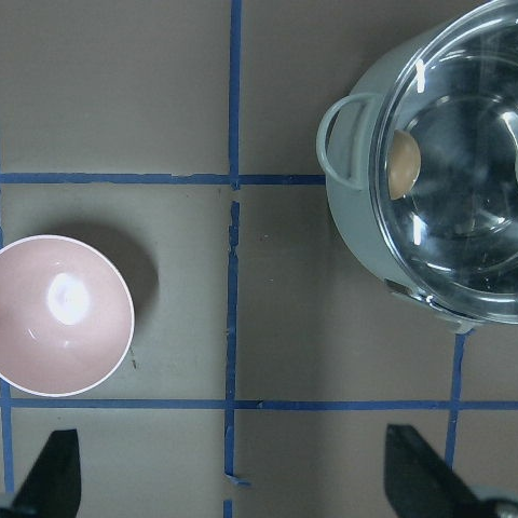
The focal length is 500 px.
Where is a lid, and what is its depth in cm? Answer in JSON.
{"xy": [451, 196], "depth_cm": 46.7}
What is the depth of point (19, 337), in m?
0.495
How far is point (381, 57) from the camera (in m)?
0.443
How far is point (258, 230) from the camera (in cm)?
50.6
